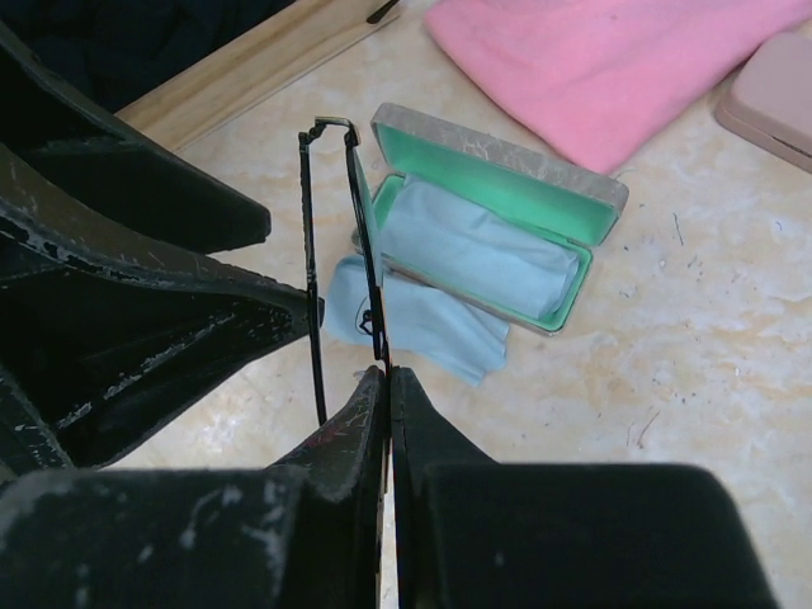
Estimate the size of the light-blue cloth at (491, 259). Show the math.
True size: about 13.8 cm
Edge pixels: (390, 210), (565, 296)
Size in pixels = sqrt((565 - 390)^2 + (296 - 210)^2) = 195 px
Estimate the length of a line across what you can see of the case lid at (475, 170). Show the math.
True size: about 15.9 cm
Edge pixels: (376, 136), (617, 219)
Size in pixels = sqrt((617 - 376)^2 + (219 - 136)^2) = 255 px
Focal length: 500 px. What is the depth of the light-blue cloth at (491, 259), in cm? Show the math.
Depth = focal length * true size / size in pixels = 500 * 13.8 / 195 = 35.4 cm
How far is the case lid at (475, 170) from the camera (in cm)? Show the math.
Depth = focal length * true size / size in pixels = 500 * 15.9 / 255 = 31.2 cm
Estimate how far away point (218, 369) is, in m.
0.145
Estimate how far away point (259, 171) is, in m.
0.404
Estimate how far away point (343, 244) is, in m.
0.378
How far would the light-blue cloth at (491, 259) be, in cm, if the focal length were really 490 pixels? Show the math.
Depth = focal length * true size / size in pixels = 490 * 13.8 / 195 = 34.7 cm
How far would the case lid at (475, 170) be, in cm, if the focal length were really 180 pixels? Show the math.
Depth = focal length * true size / size in pixels = 180 * 15.9 / 255 = 11.2 cm
